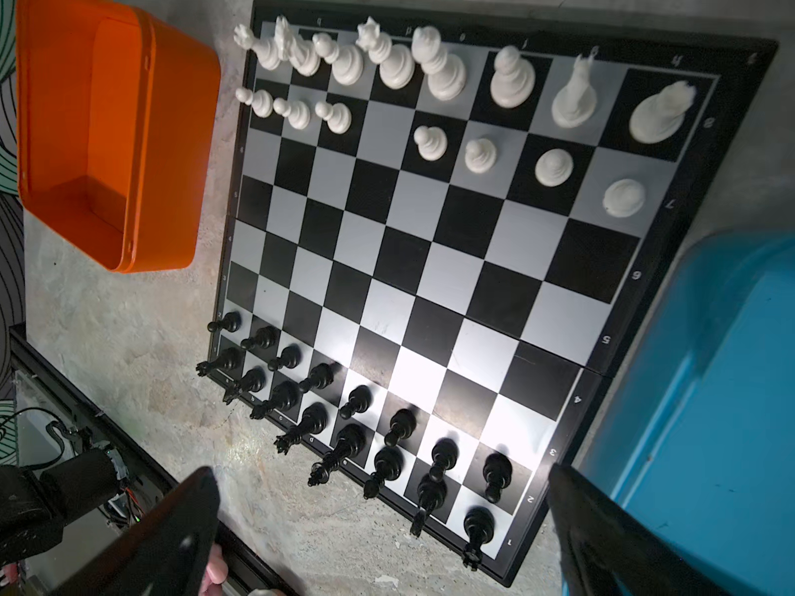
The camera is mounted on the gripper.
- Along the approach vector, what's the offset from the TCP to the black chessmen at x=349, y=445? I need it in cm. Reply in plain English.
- Looks like 10.0 cm.
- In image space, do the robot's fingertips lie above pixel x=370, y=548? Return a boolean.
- True.
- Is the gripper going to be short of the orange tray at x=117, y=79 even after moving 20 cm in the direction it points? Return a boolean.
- True
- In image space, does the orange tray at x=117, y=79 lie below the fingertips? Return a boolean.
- False.
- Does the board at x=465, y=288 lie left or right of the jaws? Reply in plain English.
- It's right for the board.
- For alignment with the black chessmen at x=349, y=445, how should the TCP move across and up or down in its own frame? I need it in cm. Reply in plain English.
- The gripper should go 1.9 cm left and 10.3 cm down.
